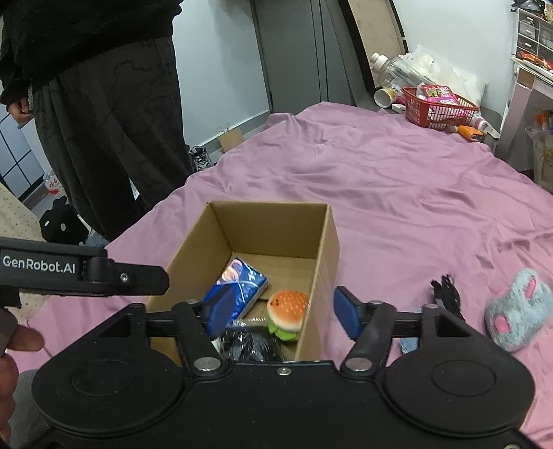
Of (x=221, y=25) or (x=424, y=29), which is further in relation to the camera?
(x=221, y=25)

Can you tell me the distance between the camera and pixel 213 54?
3.862ft

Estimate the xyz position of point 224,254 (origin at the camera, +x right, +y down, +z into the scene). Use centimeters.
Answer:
(-8.2, 3.6, 35.3)

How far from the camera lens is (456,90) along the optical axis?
2.017 ft

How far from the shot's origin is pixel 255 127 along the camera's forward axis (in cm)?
163.0

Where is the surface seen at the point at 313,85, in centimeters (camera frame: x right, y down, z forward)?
(16.5, -79.6, 127.9)

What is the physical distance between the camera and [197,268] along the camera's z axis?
0.295 meters

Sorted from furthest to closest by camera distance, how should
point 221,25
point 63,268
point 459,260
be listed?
point 221,25
point 459,260
point 63,268

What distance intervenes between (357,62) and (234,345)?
805 millimetres

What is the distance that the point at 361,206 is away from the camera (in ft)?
1.267

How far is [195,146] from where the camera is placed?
1369 millimetres

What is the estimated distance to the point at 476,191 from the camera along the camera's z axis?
354 mm

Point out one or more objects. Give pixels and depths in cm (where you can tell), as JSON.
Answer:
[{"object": "blue packet", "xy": [242, 285], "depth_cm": 29.2}, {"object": "open cardboard box", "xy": [270, 207], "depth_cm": 29.7}, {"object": "grey-and-pink plush", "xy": [518, 311]}, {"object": "black bag", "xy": [249, 345], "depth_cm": 22.8}, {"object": "burger plush", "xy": [289, 309], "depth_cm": 23.9}, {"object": "light-blue scrap", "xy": [408, 344], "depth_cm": 22.2}]

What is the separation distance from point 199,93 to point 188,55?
244 mm

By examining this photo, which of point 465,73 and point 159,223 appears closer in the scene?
point 159,223

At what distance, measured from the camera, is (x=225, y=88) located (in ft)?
4.446

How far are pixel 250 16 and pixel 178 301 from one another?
5.361 ft

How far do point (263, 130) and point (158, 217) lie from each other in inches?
12.70
